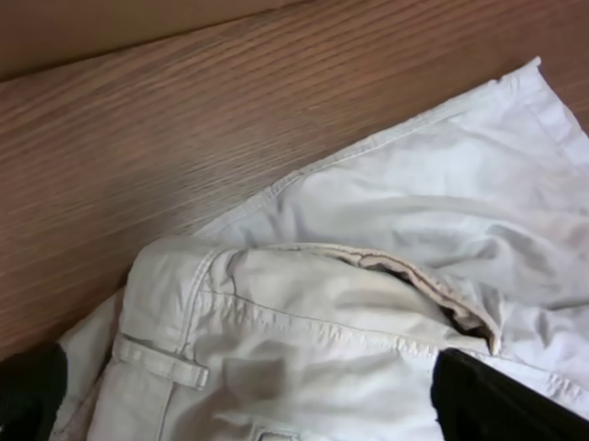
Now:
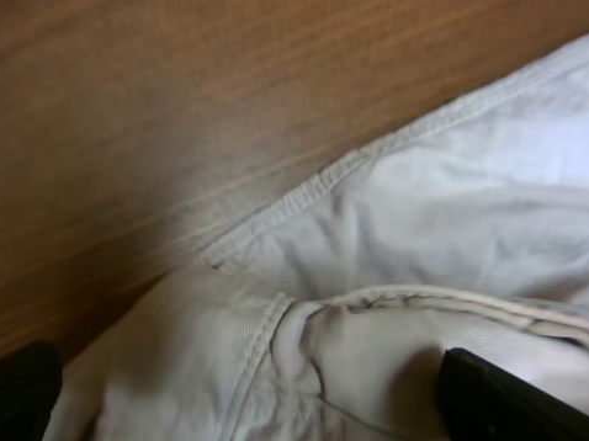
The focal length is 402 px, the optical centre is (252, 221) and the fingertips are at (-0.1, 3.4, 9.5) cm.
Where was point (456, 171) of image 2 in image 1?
[365, 185]
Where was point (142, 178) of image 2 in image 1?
[153, 186]
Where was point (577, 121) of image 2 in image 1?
[453, 151]
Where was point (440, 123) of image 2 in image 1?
[354, 152]
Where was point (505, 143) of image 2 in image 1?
[400, 166]
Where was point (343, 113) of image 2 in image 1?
[290, 145]
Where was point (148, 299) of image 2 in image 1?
[146, 249]
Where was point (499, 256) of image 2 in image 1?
[397, 243]
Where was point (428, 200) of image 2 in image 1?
[345, 203]
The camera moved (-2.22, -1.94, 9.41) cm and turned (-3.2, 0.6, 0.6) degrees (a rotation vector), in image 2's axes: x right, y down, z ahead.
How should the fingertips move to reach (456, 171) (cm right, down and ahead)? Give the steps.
In image 1: (365, 185)
Lens distortion: small
With the camera's turn undone = (365, 185) rotated by (3.2, -0.6, -0.6) degrees = (361, 161)
Parallax in x = 361 - 456 = -95 px
Pixels from centre = 361 - 252 = 109 px
Depth = (focal length × move right - pixels from centre × move ahead) / parallax = (402 × (-2.22) - 109 × 9.41) / (-95) = (-892.44 - 1025.69) / (-95) = -1918.13 / (-95) = 20.2 cm
Right of the camera = (x - centre x) × depth / focal length = (456 - 252) × 20.2 / 402 = 10.3 cm
Down from the camera = (y - centre y) × depth / focal length = (171 - 221) × 20.2 / 402 = -2.5 cm
From the fingertips = (right, down, depth) - fingertips = (10.3, -2.5, 20.2) - (-0.1, 3.4, 9.5) = (10.4, -5.9, 10.7) cm
Between the fingers? no
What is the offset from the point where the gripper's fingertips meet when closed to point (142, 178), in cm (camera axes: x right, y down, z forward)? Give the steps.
In image 1: (153, 186)
Lens distortion: small
With the camera's turn undone = (153, 186) rotated by (3.2, -0.6, -0.6) degrees = (147, 164)
Parallax in y = 164 - 178 = -14 px
Pixels from centre = 164 - 221 = -57 px
Depth = (focal length × move down - pixels from centre × move ahead) / parallax = (402 × (-1.94) - (-57) × 9.41) / (-14) = (-779.88 - (-536.37)) / (-14) = -243.51 / (-14) = 17.4 cm
Right of the camera = (x - centre x) × depth / focal length = (142 - 252) × 17.4 / 402 = -4.8 cm
Down from the camera = (y - centre y) × depth / focal length = (178 - 221) × 17.4 / 402 = -1.9 cm
From the fingertips = (right, down, depth) - fingertips = (-4.8, -1.9, 17.4) - (-0.1, 3.4, 9.5) = (-4.7, -5.3, 7.9) cm
Between the fingers? no
